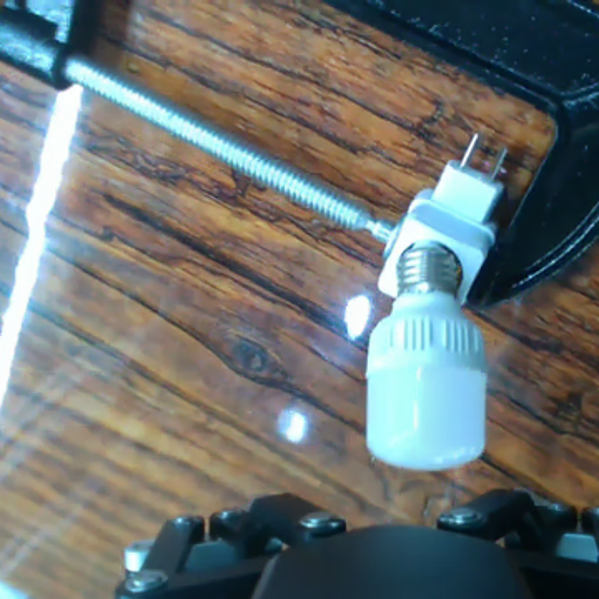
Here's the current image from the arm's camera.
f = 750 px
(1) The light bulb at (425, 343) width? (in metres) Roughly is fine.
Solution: Approx. 0.05 m
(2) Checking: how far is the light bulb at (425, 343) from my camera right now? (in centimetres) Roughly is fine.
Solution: Approx. 29 cm
